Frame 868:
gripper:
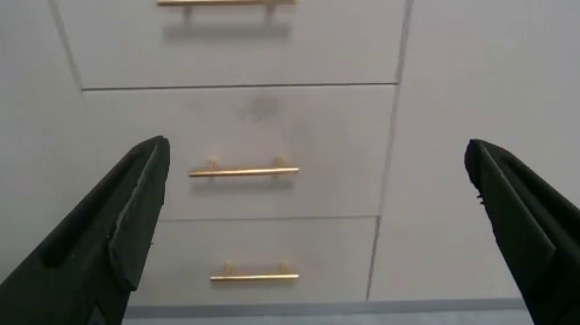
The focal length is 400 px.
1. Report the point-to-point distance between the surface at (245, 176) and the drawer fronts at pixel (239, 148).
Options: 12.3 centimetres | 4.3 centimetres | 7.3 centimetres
4.3 centimetres
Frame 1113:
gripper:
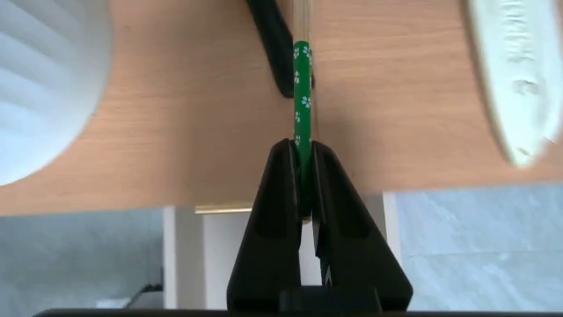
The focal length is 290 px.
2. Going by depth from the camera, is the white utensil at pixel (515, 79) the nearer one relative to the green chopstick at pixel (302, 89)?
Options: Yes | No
No
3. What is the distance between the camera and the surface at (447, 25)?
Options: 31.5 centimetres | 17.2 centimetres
17.2 centimetres
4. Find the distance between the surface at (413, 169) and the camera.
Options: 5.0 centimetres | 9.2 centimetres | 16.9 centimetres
16.9 centimetres
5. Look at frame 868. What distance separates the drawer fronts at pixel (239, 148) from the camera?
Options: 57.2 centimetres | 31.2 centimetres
57.2 centimetres
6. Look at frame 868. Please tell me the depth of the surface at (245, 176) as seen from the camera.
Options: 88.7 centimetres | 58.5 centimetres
58.5 centimetres
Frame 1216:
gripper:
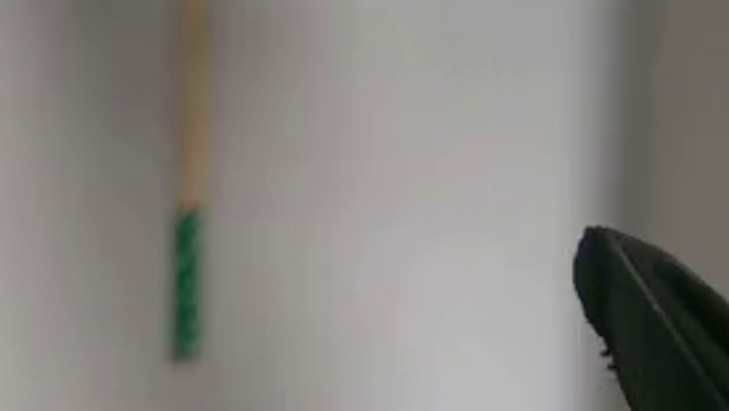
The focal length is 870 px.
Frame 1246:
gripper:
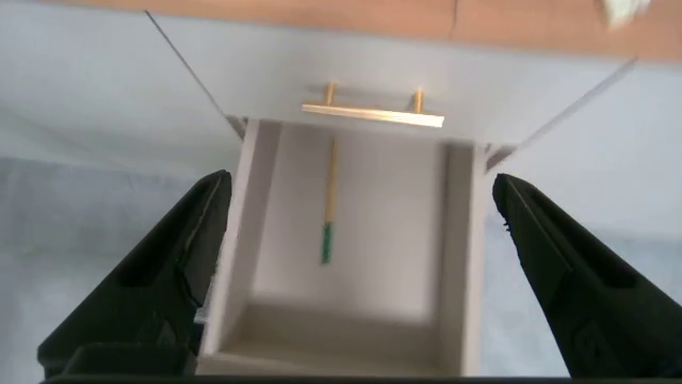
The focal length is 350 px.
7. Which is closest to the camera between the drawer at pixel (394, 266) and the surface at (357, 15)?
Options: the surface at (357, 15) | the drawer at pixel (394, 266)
the surface at (357, 15)
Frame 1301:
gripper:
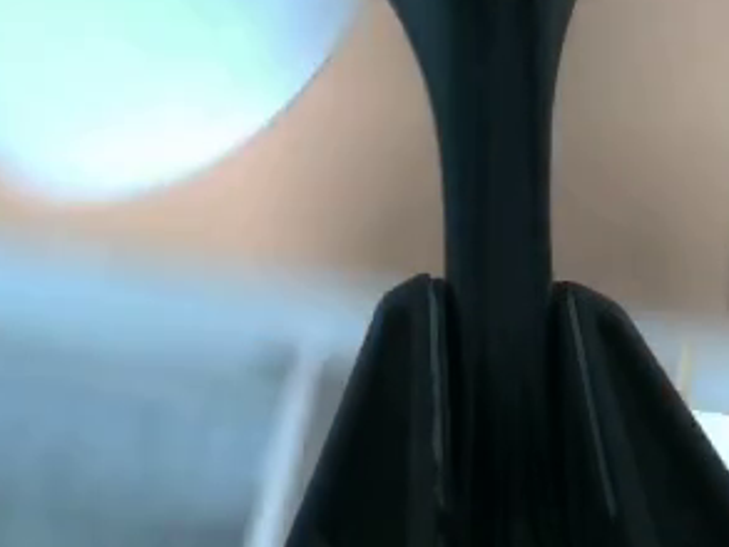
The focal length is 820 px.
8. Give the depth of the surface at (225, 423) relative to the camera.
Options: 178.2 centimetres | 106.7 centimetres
106.7 centimetres
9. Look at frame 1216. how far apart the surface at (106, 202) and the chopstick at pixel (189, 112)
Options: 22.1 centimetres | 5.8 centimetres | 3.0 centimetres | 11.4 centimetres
5.8 centimetres
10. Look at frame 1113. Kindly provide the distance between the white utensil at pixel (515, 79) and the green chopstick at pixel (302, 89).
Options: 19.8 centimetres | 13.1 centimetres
13.1 centimetres
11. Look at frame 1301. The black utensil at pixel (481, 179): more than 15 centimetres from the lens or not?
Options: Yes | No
No
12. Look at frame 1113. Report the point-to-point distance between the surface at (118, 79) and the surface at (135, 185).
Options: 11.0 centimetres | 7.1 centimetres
7.1 centimetres
